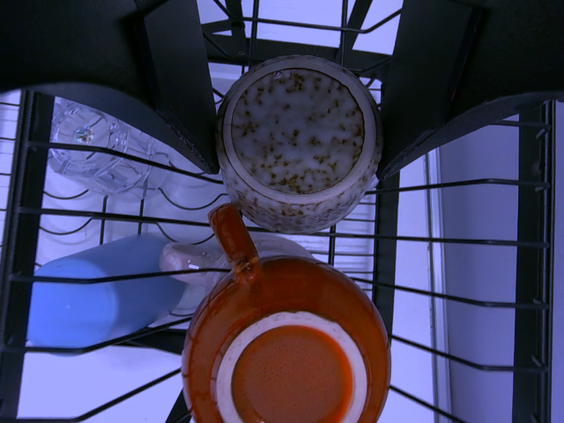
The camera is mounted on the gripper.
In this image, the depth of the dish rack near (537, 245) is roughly 134 mm.
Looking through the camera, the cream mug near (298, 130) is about 127 mm away.
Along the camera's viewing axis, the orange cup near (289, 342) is 116 mm out.
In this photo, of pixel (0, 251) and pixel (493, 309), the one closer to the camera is pixel (0, 251).
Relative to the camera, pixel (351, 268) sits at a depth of 358 mm.
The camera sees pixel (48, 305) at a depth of 208 mm.
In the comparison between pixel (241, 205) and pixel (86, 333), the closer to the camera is pixel (241, 205).
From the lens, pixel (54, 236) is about 346 mm away.
